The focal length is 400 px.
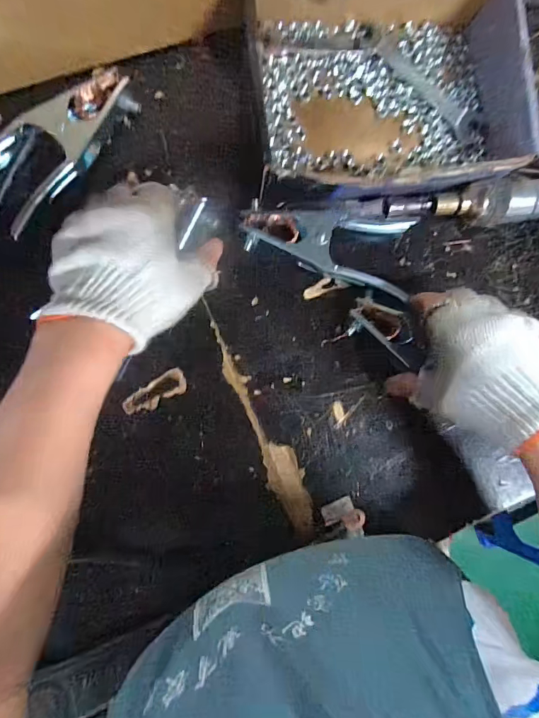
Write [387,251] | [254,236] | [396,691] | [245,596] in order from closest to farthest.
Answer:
[396,691] < [245,596] < [254,236] < [387,251]

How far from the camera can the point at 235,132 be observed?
38.1cm

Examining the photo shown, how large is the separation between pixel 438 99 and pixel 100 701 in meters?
0.628

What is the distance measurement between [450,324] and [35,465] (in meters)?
0.297

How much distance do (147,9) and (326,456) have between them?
445mm

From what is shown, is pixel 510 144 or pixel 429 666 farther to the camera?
pixel 510 144

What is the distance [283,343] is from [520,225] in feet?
0.882

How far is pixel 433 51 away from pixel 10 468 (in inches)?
20.09

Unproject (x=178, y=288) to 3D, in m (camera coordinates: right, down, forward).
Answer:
(-0.065, -0.051, 0.291)

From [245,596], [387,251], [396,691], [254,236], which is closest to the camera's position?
[396,691]

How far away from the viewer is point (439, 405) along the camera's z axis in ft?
1.054

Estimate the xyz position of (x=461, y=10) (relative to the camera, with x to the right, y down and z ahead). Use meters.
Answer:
(0.187, -0.339, 0.389)

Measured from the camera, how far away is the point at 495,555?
1.431 feet

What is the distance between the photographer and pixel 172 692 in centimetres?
23.4

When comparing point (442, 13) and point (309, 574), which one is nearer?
point (309, 574)

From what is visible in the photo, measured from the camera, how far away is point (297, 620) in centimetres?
25.2

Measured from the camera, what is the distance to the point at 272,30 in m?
0.371

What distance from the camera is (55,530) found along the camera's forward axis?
0.791 feet

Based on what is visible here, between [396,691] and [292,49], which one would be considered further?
[292,49]

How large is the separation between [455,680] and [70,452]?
0.805ft

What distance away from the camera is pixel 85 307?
25.1 centimetres

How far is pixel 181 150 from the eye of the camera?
374mm

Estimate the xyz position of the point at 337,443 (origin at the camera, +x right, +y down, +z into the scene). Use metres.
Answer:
(0.064, 0.080, 0.379)
